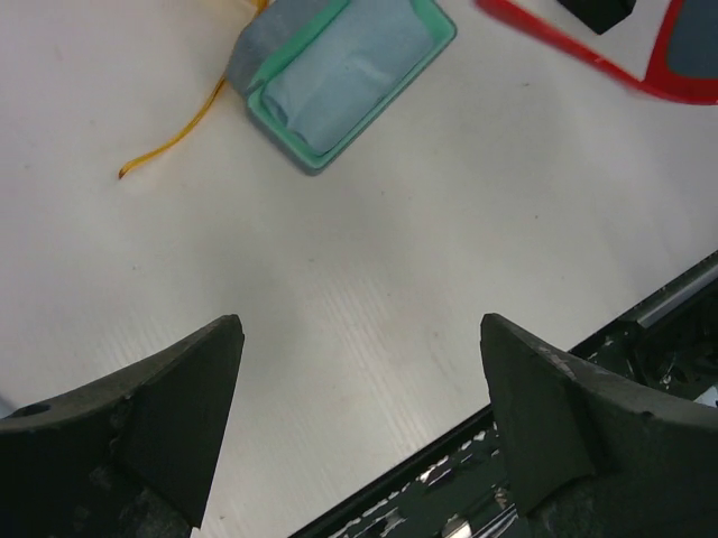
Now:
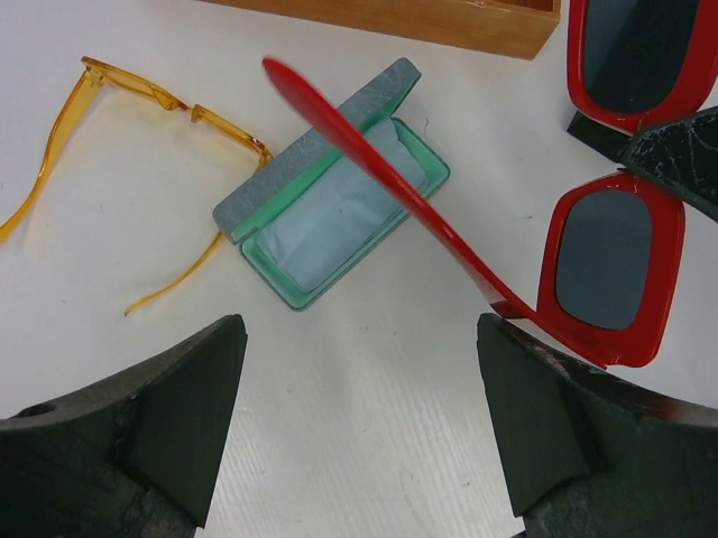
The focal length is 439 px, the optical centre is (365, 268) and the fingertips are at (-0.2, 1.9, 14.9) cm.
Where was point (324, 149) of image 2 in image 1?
out of view
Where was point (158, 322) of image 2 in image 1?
[158, 187]
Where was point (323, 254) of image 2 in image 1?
[334, 115]
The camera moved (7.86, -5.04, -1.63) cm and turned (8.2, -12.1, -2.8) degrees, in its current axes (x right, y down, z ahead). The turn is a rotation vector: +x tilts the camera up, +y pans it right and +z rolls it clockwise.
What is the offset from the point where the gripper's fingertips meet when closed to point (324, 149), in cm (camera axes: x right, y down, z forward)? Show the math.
Match in image 1: out of view, so can't triangulate
Depth ≈ 25.8 cm
Right of the camera = (x - centre x) * depth / focal length = (324 - 365) * 25.8 / 439 = -2.4 cm
Down from the camera = (y - centre y) * depth / focal length = (149 - 268) * 25.8 / 439 = -7.0 cm
From the fingertips = (right, down, depth) - fingertips = (-2.4, -7.0, 25.8) - (-0.2, 1.9, 14.9) = (-2.2, -8.9, 10.9) cm
Between the fingers? no
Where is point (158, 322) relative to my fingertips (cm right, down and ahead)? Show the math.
Match in image 1: (158, 187)
Lens distortion: small
Corrected for the turn = (158, 187) rotated by (-8.2, 12.1, 2.8) degrees = (267, 247)
Parallax in x = 267 - 158 = 109 px
Pixels from centre = 267 - 365 = -98 px
Depth = (focal length * move right - pixels from centre * move ahead) / parallax = (439 * 7.86 - (-98) * (-1.63)) / 109 = (3450.54 - 159.74) / 109 = 3290.8 / 109 = 30.2 cm
Right of the camera ≈ -14.4 cm
Down from the camera ≈ 3.8 cm
From the fingertips = (right, down, depth) - fingertips = (-14.4, 3.8, 30.2) - (-0.2, 1.9, 14.9) = (-14.2, 1.9, 15.3) cm
Between the fingers? no
